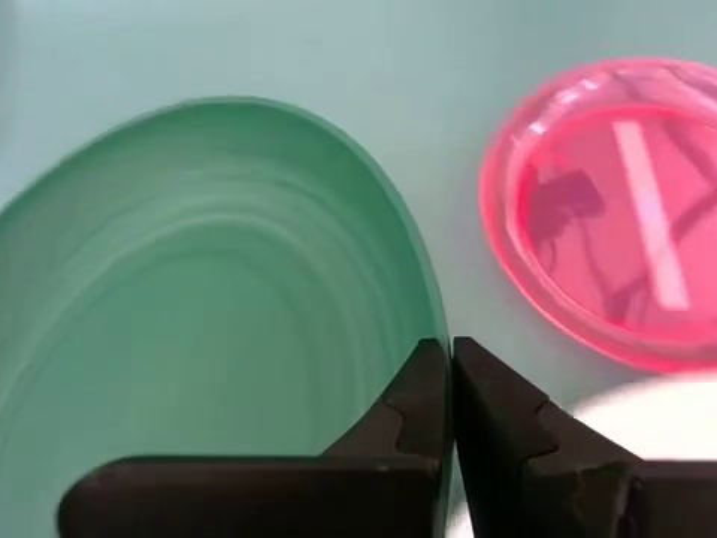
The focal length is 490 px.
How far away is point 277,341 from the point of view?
0.149 metres

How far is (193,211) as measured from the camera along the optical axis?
16.6cm

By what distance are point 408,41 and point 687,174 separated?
0.156m

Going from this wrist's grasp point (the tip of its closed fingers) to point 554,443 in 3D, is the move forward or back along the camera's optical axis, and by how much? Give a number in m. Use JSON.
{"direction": "back", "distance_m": 0.048}

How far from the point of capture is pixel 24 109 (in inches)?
11.08

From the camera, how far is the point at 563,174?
217 millimetres

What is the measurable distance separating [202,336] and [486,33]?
21.2cm

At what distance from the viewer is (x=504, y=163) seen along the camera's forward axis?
221 mm

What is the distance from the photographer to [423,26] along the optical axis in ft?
0.862

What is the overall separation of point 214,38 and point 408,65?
11.4cm

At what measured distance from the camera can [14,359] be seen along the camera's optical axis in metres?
0.172

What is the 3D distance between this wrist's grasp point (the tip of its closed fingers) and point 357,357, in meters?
0.036

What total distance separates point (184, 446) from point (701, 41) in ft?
0.968

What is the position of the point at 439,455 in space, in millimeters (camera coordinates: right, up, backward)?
(10, -23, -60)

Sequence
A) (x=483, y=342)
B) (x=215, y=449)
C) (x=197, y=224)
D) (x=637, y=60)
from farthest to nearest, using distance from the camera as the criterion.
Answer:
(x=637, y=60) → (x=483, y=342) → (x=197, y=224) → (x=215, y=449)

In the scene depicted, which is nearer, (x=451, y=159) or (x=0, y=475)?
(x=0, y=475)

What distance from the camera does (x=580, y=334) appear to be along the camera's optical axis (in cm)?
18.9

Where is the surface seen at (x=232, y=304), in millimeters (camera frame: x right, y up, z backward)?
(-40, -11, -157)

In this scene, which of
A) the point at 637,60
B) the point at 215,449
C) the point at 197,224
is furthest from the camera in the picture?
the point at 637,60

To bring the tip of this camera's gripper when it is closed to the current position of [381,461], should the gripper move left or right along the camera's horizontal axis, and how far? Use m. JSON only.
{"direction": "left", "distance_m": 0.018}

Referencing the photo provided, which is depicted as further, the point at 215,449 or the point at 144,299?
the point at 144,299

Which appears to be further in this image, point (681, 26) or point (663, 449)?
point (681, 26)

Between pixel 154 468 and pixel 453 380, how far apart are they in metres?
0.060

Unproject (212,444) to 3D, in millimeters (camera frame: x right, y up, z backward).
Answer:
(-42, -52, -145)

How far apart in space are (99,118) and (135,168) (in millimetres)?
125

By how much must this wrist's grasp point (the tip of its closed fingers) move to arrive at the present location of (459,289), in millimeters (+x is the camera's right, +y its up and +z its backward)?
(24, 11, -97)

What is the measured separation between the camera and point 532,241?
0.679 ft
